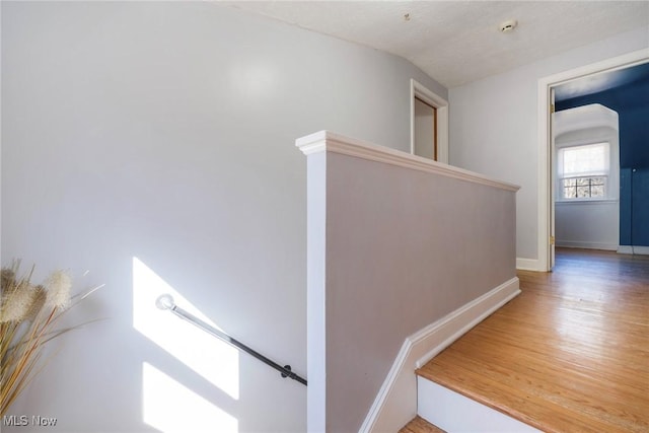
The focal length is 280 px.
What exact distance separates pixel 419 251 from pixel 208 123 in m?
1.43

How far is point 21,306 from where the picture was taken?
1026mm

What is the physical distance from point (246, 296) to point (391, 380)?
1.08 m

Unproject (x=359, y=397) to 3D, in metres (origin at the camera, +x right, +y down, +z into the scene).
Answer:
(0.12, 0.64, 0.98)

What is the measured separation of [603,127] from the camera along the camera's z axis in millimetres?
5074

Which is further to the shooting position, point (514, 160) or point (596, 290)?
point (514, 160)

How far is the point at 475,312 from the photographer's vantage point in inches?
63.4

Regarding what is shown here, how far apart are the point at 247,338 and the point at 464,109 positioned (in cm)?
353

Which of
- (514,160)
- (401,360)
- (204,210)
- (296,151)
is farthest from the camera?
(514,160)

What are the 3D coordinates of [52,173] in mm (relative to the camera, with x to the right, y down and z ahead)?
(-1281, -200, 1312)

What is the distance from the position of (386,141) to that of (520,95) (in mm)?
1681

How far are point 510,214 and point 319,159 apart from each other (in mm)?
2016

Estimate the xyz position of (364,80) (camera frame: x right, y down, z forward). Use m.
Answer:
(0.36, -1.24, 2.54)

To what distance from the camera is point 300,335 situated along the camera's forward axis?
2074 mm

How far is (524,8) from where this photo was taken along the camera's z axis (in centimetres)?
212

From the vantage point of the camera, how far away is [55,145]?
1319 mm

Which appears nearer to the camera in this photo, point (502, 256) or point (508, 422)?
point (508, 422)

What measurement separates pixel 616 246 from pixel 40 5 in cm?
762

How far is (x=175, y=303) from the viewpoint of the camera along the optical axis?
1597 millimetres

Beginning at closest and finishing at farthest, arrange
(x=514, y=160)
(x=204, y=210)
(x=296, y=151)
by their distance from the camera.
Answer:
1. (x=204, y=210)
2. (x=296, y=151)
3. (x=514, y=160)

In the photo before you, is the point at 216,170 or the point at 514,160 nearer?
the point at 216,170

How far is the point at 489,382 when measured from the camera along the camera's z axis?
1.06 metres

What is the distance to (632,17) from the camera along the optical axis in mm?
2256
